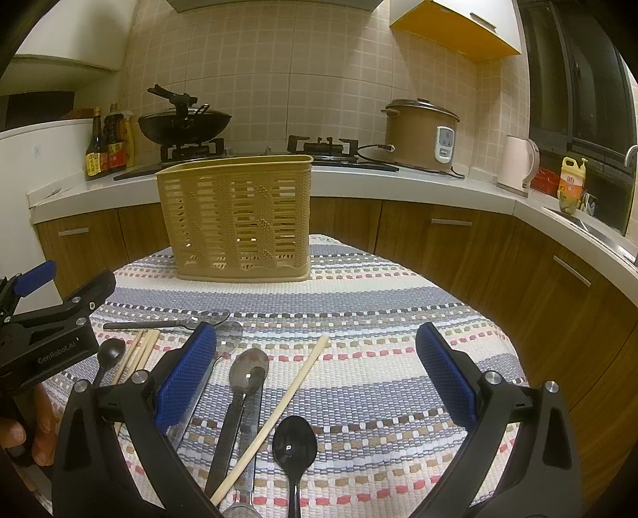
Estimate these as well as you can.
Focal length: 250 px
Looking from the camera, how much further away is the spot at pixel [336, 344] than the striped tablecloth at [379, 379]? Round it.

roughly 4cm

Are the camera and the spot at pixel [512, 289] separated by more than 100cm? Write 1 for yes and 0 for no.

0

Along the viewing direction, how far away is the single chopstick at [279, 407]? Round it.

roughly 16cm

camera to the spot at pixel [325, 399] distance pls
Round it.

roughly 17cm

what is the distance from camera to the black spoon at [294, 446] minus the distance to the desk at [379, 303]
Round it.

roughly -15cm

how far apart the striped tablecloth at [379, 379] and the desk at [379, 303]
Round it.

roughly 10cm

